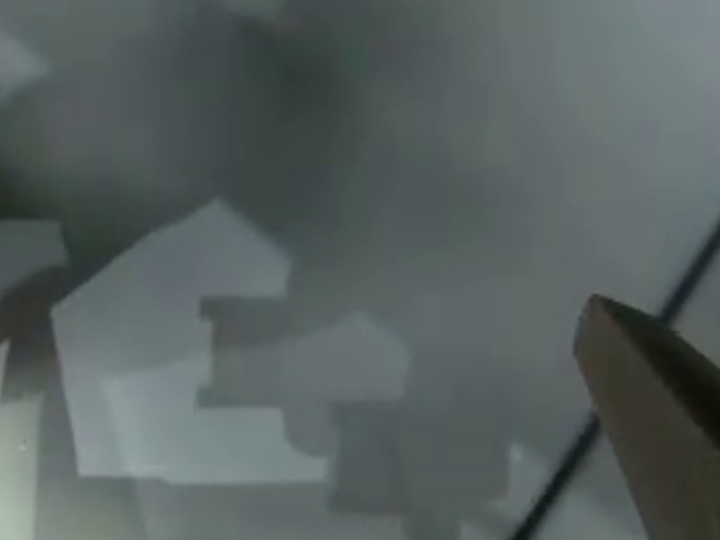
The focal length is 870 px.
[INFO] depth at point (440, 340) (centimetres): 19.3
[INFO] point-to-point distance point (440, 340)–point (718, 210) (centimetres): 7.8
[INFO] closer one (point (252, 416), point (260, 38)): point (252, 416)
[INFO] point (530, 528) depth (from camera) (centimetres): 18.7
[INFO] lens-to-point (480, 406) distance (centimetres): 19.1
[INFO] estimated 3D distance, point (530, 528) to point (252, 416) (centimetres): 6.3
[INFO] depth of point (649, 131) (centimetres): 22.6
